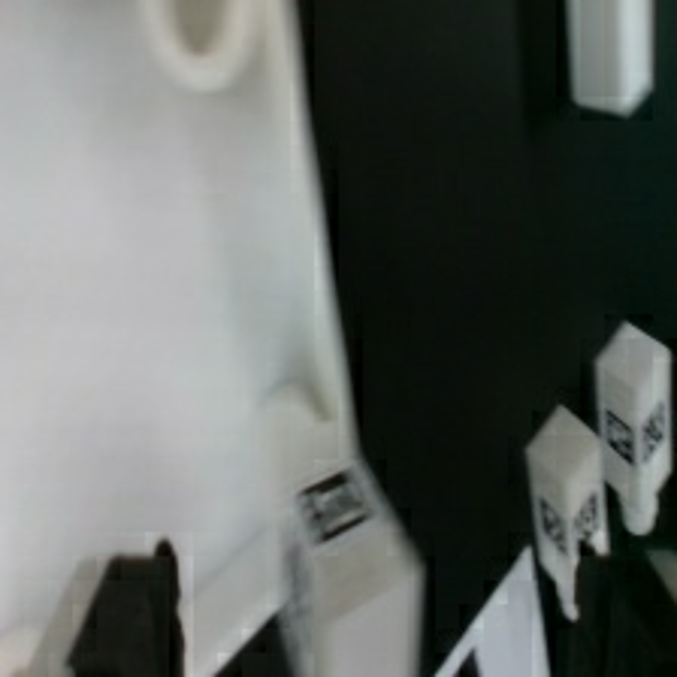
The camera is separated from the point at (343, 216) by 219 mm.
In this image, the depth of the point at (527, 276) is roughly 280 mm.
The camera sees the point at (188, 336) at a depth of 196 mm.
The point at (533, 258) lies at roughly 280 mm from the camera.
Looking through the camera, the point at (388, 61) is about 215 mm away.
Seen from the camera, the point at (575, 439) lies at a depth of 298 mm.
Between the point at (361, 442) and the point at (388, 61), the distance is 107 mm.
